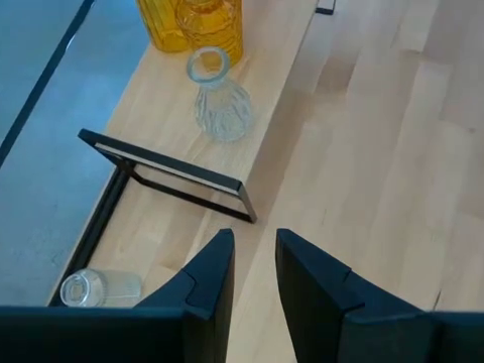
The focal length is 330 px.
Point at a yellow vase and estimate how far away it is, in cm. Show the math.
Location: (210, 18)
Opposite edges: (184, 32), (241, 32)
Apparent span = 241 − 184 = 57 px
True span ≈ 6.4 cm
Distance = focal length × true span / apparent span = 330 × 6.4 / 57 = 37.1 cm
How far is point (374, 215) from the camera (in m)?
0.460
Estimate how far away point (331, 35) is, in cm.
56.3
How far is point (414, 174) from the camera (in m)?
0.466
